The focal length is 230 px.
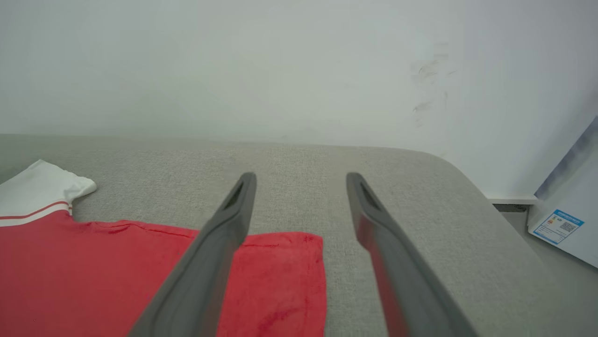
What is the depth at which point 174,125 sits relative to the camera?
606 mm

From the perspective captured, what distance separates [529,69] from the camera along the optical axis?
0.521 metres

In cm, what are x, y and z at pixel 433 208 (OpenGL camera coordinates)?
(18.2, -5.8, -30.2)

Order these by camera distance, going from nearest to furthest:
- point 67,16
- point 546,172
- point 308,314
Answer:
1. point 308,314
2. point 67,16
3. point 546,172

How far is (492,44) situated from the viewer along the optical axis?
49.2cm

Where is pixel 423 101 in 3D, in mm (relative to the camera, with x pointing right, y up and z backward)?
(317, 160, -569)

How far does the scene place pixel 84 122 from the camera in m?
0.602

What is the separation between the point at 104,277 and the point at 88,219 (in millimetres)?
89

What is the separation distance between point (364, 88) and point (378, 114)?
0.080m

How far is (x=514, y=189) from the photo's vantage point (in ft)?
2.468

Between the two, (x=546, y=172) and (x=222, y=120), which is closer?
(x=222, y=120)

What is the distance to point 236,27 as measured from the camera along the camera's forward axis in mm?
477

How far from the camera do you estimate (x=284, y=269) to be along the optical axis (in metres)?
0.213

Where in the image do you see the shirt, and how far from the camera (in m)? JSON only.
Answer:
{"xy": [93, 281], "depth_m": 0.194}

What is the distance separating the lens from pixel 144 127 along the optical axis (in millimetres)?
609

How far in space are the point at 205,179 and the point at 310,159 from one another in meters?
0.165

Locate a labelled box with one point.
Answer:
(567,220)

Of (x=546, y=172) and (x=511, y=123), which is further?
(x=546, y=172)

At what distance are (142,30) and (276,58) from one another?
0.961ft
